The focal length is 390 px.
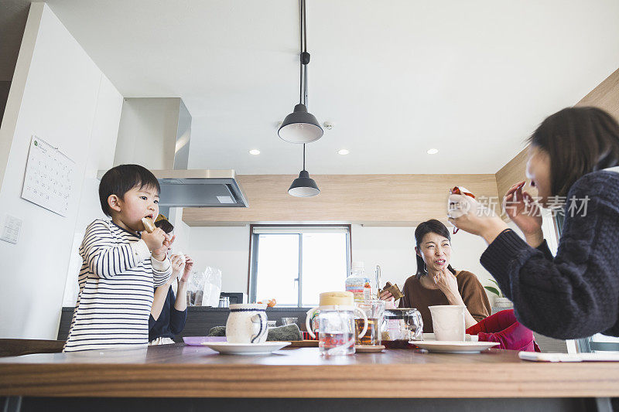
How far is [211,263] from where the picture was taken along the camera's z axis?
487 centimetres

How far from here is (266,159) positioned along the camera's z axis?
443 centimetres

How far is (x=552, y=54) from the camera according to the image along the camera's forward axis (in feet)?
8.80

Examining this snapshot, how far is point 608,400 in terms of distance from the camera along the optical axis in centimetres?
50

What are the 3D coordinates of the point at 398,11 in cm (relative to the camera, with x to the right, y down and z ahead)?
(52, -115, 232)

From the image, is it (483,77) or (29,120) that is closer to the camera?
(29,120)

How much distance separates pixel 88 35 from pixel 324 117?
6.08 feet

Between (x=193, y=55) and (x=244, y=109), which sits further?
(x=244, y=109)

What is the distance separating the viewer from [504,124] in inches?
142

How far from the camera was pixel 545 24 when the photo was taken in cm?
242

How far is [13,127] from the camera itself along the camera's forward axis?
2023 mm

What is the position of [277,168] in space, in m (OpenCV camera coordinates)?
(-0.38, -0.45, 4.68)

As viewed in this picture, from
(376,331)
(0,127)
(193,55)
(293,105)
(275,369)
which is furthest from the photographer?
(293,105)

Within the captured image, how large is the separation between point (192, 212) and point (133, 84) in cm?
194

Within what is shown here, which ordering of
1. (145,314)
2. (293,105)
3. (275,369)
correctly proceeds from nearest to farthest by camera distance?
(275,369), (145,314), (293,105)

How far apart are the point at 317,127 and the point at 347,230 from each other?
2783 millimetres

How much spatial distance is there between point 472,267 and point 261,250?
2.58 meters

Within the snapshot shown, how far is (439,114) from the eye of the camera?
137 inches

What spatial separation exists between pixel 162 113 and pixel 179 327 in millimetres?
2119

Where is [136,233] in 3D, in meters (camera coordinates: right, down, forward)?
(-0.63, 0.10, 1.44)

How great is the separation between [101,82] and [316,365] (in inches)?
122

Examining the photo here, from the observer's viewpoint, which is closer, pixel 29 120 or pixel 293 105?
pixel 29 120

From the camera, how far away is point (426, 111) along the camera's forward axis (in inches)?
135
